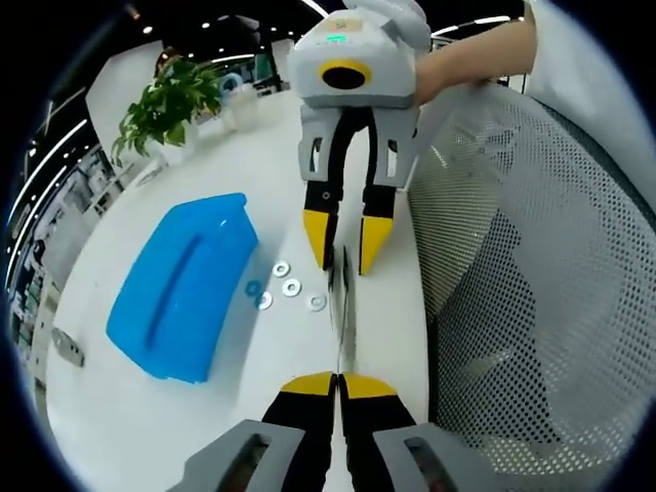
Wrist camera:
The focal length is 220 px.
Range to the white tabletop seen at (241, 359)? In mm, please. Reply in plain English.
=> The white tabletop seen at (241, 359) appears at a camera distance of 142 mm.
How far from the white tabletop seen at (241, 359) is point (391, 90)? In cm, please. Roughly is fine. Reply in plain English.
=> Measured in 3D, the distance from point (391, 90) to the white tabletop seen at (241, 359) is 21 cm.
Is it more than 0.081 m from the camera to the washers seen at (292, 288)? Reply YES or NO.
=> YES
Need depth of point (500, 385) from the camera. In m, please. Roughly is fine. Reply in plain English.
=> From the viewpoint of this photo, point (500, 385) is 0.11 m away.
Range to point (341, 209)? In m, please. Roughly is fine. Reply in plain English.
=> Looking through the camera, point (341, 209) is about 0.23 m away.
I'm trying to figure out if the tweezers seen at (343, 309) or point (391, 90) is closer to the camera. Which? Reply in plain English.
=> Between the tweezers seen at (343, 309) and point (391, 90), the one more in the foreground is point (391, 90).
